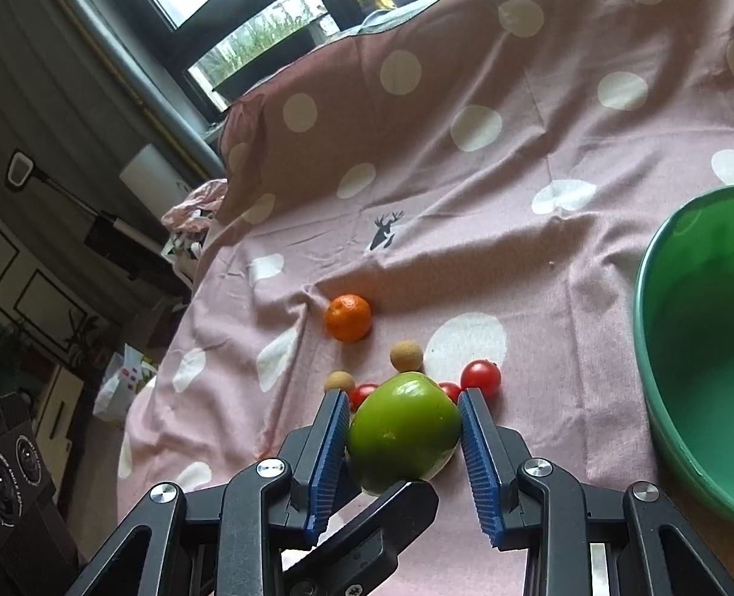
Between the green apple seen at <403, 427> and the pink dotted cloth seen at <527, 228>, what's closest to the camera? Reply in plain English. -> The nearer one is the green apple.
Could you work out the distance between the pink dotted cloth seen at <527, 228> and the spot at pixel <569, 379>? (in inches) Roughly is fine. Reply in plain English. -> I get 5 inches.
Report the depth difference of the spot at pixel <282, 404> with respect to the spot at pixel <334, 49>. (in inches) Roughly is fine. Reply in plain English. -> Close to -7 inches.
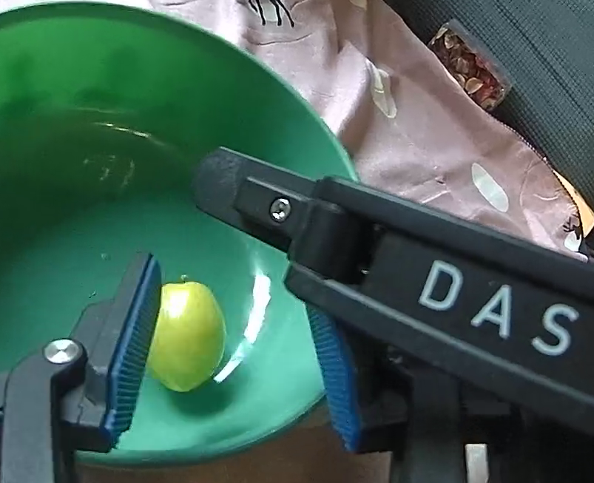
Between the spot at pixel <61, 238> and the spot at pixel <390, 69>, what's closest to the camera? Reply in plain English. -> The nearer one is the spot at pixel <61, 238>.
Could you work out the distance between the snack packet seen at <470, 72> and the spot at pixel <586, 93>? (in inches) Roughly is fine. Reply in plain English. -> I get 8 inches.
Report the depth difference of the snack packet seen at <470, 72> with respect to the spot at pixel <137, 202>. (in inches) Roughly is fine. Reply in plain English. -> Close to 12 inches.
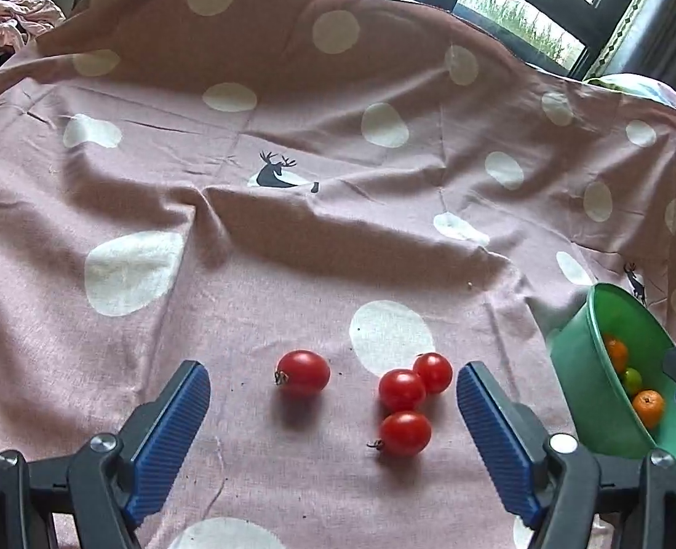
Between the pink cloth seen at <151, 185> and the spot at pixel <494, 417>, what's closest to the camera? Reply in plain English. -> The nearer one is the spot at pixel <494, 417>.
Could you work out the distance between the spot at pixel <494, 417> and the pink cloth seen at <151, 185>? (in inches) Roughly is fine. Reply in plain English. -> I get 10 inches.
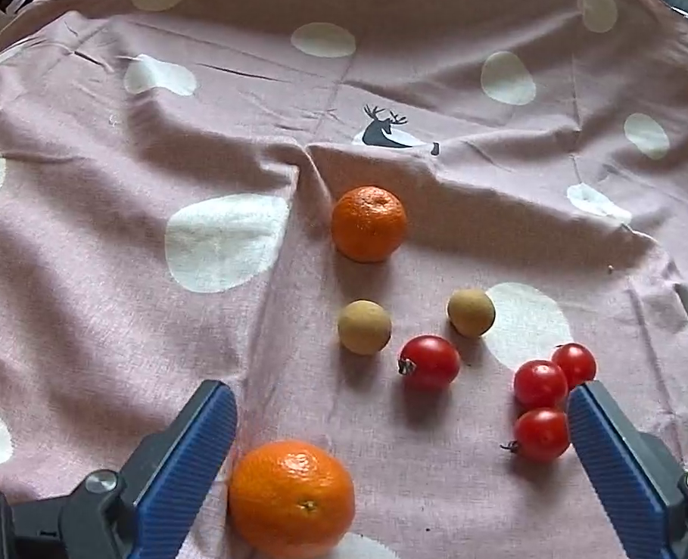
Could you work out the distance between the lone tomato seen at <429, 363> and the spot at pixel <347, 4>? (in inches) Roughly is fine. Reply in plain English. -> I get 17 inches.
